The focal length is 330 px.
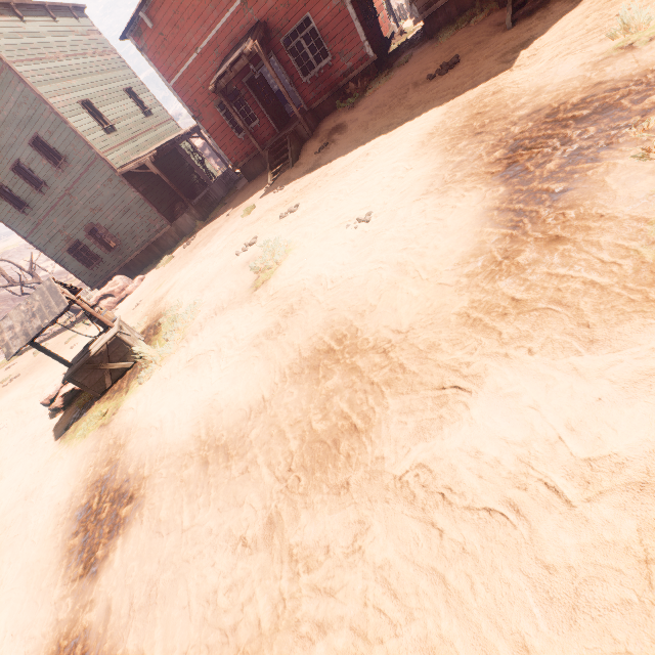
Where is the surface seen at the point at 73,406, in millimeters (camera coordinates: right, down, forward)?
(-6516, 2032, 8391)

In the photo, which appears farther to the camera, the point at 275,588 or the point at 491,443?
the point at 275,588

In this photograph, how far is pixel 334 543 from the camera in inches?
85.4

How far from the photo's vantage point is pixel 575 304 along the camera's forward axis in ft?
7.23

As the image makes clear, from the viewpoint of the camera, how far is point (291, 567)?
7.36 ft

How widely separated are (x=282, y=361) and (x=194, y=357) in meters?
2.52

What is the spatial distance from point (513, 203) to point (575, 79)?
2.56 m

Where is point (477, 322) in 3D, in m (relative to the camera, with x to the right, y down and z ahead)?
(1.18, -0.04, 2.58)

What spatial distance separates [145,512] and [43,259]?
67.4 metres

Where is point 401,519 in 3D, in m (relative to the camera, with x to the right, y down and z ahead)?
(0.46, 1.19, 2.03)

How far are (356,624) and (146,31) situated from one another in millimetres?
19006

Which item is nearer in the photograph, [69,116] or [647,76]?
[647,76]

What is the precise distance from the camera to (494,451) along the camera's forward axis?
195 cm

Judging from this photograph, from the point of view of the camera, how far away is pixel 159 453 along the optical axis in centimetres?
427

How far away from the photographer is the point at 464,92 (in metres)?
6.45

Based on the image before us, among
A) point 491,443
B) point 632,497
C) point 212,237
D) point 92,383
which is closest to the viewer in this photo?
point 632,497

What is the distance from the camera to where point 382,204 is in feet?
17.1

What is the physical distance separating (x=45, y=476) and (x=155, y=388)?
2909mm

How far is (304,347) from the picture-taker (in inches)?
151

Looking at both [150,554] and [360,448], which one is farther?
[150,554]

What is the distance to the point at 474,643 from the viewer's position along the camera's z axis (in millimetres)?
1506

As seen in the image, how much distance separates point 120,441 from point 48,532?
4.52 feet

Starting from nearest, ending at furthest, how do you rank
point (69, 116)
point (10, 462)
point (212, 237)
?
point (10, 462) < point (212, 237) < point (69, 116)
